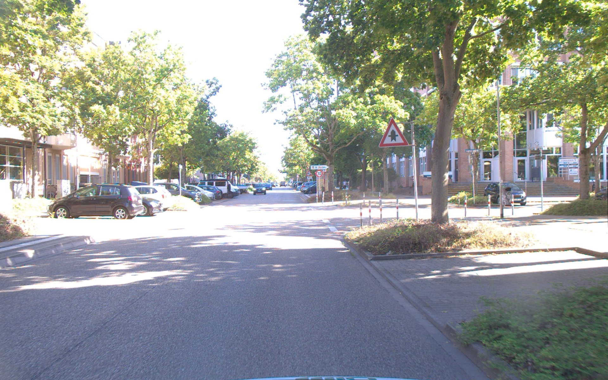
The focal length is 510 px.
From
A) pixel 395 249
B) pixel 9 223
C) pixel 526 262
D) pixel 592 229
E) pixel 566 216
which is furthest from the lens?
pixel 566 216

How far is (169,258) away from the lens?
1092cm

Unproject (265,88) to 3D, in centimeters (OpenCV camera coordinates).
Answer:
(-398, -860, 4671)

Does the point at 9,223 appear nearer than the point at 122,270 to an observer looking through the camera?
No

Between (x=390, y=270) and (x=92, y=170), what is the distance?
45.8 metres

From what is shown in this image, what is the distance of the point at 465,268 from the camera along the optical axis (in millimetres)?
9049

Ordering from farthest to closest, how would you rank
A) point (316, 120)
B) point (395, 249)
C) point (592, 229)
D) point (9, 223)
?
point (316, 120), point (9, 223), point (592, 229), point (395, 249)

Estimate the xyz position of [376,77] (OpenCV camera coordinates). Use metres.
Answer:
(2.16, -3.37, 16.44)

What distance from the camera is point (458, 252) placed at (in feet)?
34.7

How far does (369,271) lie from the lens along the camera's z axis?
9219 millimetres

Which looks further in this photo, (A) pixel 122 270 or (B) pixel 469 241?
(B) pixel 469 241

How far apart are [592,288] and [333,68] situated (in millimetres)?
11079

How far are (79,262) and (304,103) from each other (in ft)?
112

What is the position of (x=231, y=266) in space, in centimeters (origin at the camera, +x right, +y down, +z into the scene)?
(-149, 146, 978)

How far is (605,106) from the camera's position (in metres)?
21.8

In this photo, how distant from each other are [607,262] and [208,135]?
122ft

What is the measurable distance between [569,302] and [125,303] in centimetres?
519

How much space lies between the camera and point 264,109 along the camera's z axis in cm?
3893

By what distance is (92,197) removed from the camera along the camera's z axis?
22966 mm

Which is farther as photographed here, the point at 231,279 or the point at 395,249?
the point at 395,249

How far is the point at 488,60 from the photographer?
13670 millimetres

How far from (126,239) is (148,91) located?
49.4 ft

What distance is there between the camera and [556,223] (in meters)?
15.4
